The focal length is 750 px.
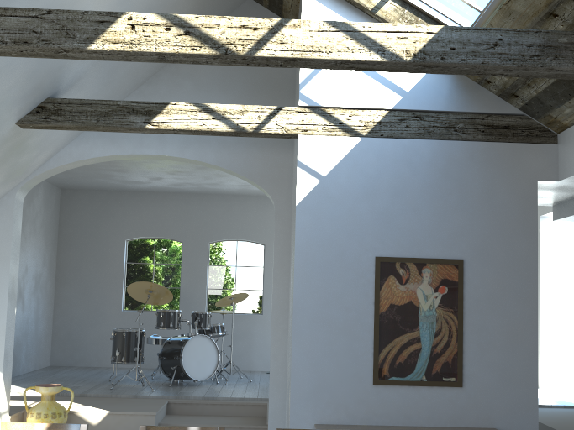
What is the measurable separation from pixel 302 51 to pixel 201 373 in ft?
21.8

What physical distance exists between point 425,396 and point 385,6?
3267mm

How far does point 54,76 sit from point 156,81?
1666mm

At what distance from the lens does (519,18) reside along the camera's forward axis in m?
5.02

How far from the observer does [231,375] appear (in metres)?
11.5

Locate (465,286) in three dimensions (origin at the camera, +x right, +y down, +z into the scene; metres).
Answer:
(1.48, 0.60, 6.15)

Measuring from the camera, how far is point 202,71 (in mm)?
7607

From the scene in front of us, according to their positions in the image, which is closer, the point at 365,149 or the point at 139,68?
the point at 365,149

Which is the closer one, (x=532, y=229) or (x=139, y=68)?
(x=532, y=229)

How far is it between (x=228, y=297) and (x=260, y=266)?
2074mm

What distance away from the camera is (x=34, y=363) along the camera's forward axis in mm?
11440

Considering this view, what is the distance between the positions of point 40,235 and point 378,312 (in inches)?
282

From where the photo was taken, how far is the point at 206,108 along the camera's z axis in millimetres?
6288

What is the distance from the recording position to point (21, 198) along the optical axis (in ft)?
24.9

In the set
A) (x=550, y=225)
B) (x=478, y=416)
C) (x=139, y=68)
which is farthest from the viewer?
(x=550, y=225)

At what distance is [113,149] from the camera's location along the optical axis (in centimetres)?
750

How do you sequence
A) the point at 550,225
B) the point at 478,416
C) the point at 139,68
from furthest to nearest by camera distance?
the point at 550,225
the point at 139,68
the point at 478,416

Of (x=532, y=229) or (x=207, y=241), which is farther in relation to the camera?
(x=207, y=241)

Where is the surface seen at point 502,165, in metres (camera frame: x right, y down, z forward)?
(1.82, -0.42, 6.27)

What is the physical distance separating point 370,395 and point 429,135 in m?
2.22

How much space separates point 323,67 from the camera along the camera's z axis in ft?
14.7

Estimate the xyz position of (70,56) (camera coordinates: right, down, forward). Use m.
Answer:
(-1.27, -0.93, 4.42)

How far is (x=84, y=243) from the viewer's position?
12525mm
